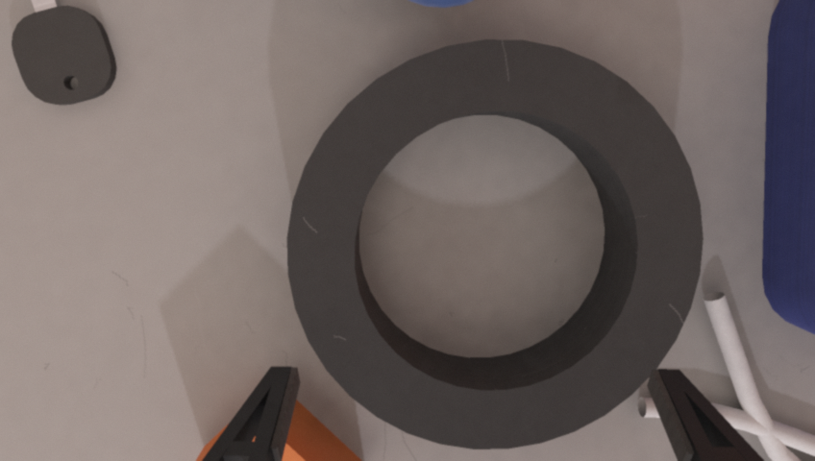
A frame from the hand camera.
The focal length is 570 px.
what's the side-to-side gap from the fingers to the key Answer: Roughly 113 millimeters left.
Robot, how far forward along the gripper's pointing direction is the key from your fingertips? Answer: Looks like 68 millimeters.
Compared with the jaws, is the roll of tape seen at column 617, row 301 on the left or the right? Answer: That's right.
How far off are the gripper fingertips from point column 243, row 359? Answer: 83 millimeters away.
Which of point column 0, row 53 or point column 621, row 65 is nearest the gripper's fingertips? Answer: The closer one is point column 621, row 65.
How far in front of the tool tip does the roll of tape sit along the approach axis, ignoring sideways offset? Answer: Close to 34 millimeters.
